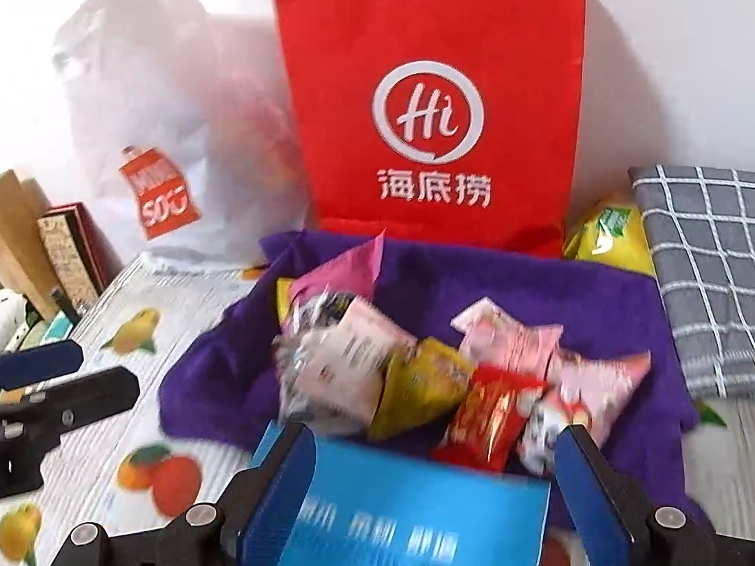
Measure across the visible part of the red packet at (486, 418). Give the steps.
Physical size ≈ 3.9 cm
Edges: (461, 405), (518, 435)
Size in pixels = √((518 - 461)² + (435 - 405)²) = 64 px
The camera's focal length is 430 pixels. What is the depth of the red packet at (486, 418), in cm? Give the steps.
Distance = focal length × physical size / size in pixels = 430 × 3.9 / 64 = 26.2 cm
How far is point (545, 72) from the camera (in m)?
0.254
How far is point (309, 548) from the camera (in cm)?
17.2
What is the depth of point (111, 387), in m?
0.130
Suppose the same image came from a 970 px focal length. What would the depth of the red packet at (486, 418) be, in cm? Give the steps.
Distance = focal length × physical size / size in pixels = 970 × 3.9 / 64 = 59.1 cm
